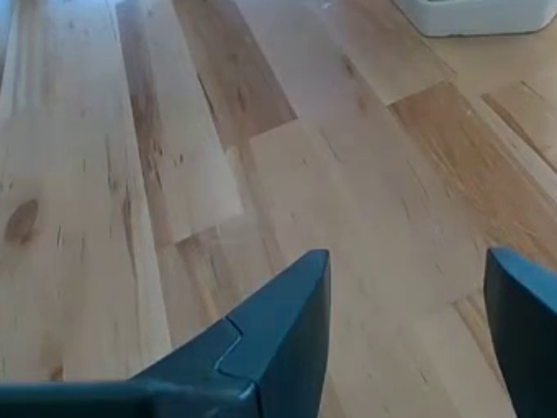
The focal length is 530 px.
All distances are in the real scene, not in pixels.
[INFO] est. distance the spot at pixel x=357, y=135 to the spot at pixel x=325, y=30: 11 cm.
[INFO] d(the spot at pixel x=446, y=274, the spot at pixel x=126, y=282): 14 cm.
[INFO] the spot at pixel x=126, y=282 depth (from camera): 25 cm.
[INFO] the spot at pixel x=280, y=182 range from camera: 26 cm.
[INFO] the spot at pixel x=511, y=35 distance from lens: 28 cm.
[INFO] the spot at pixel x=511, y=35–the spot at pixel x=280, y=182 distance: 16 cm.
